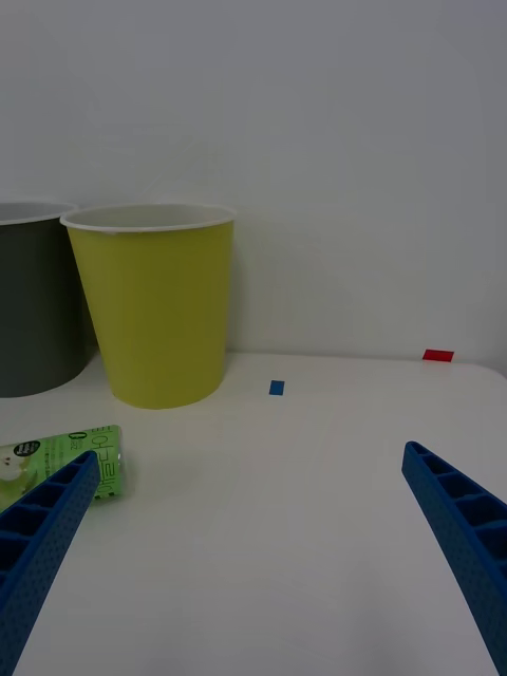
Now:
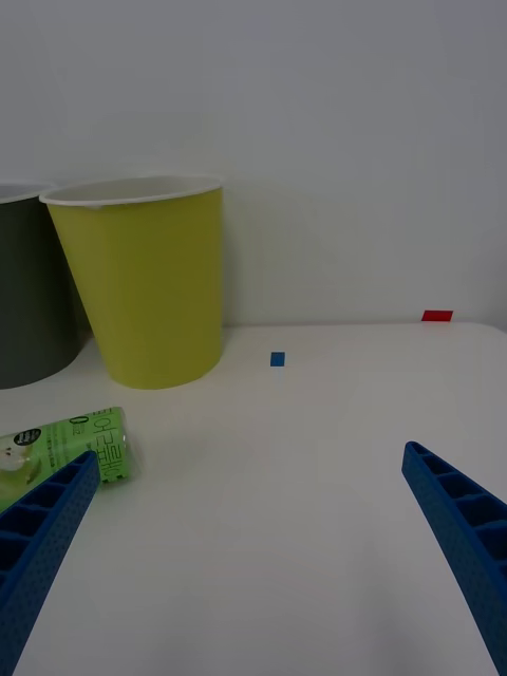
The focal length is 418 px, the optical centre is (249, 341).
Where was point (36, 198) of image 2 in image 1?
[57, 219]
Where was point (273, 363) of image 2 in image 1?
[272, 391]
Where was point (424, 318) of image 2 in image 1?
[424, 357]
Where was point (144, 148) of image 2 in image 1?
[163, 177]
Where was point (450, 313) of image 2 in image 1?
[451, 353]
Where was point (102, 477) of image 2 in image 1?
[95, 494]
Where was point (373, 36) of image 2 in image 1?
[386, 88]
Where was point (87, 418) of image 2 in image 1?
[85, 434]
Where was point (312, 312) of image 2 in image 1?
[314, 343]
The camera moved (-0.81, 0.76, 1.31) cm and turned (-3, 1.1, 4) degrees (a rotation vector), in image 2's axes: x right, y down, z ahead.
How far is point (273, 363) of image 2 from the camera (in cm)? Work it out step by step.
Same point in image 1: (272, 391)
Lens distortion: small
Corrected for the turn = (272, 391) rotated by (3, -1.1, -4) degrees = (267, 367)
Disparity in x = 267 − 273 = -6 px, too small to triangulate
Depth by eye ≈ 55.4 cm
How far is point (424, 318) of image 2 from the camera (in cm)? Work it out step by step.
Same point in image 1: (424, 357)
Lens distortion: small
Corrected for the turn = (424, 357) rotated by (3, -1.1, -4) degrees = (415, 323)
Disparity in x = 415 − 424 = -9 px, too small to triangulate
Depth by eye ≈ 64.2 cm
